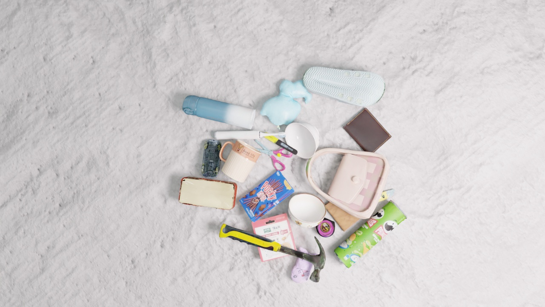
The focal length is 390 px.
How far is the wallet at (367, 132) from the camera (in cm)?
120.2
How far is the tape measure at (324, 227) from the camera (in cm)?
119.1
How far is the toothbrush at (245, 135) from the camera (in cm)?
120.0
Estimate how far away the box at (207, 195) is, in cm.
118.8
